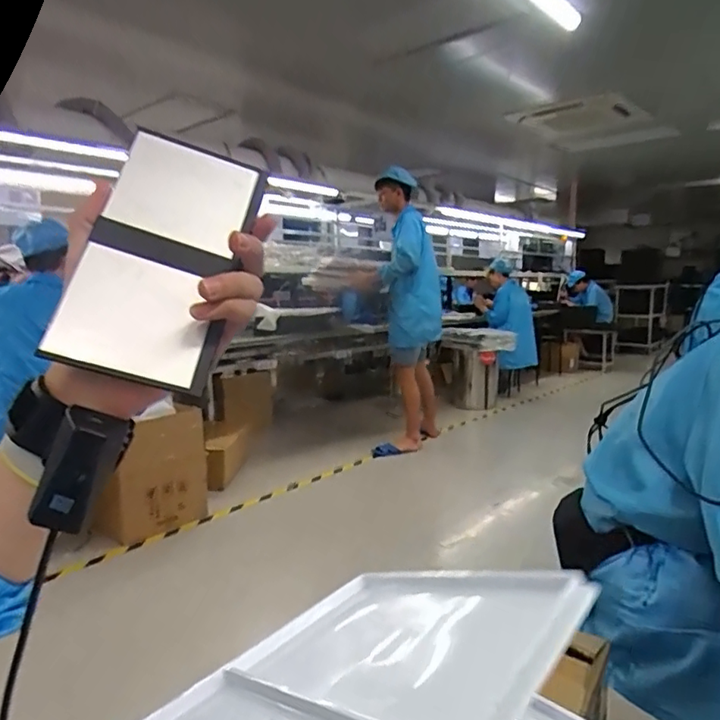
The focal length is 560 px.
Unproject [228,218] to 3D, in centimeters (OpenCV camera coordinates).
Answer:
(-8.8, -9.4, 37.6)

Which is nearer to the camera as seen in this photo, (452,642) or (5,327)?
(452,642)

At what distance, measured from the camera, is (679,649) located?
81.7cm

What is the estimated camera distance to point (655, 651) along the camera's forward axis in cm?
84.7

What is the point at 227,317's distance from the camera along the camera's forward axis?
1.107 ft

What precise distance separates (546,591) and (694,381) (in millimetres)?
576

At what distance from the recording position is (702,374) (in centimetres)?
80.7

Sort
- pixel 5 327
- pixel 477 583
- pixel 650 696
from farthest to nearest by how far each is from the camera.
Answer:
pixel 5 327
pixel 650 696
pixel 477 583

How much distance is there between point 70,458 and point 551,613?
11.94 inches

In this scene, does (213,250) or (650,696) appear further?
(650,696)

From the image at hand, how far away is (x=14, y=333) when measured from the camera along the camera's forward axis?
6.957 feet

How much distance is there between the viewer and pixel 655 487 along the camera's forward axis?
0.840m

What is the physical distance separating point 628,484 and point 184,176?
2.632 ft

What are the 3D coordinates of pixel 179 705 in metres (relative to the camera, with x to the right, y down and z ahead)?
(-0.133, 0.255, 0.414)

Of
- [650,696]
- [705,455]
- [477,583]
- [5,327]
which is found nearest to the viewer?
[477,583]

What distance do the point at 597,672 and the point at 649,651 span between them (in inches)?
6.99

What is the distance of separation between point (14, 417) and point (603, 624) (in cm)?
91.2

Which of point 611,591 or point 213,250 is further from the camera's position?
point 611,591

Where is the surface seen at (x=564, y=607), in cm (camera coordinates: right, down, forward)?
(13.1, 15.9, 36.1)

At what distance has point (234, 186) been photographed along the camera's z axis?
0.387 m

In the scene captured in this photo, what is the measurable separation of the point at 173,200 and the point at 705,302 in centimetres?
170.5

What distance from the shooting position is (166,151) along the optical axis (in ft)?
1.255

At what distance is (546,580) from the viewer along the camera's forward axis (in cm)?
40.3
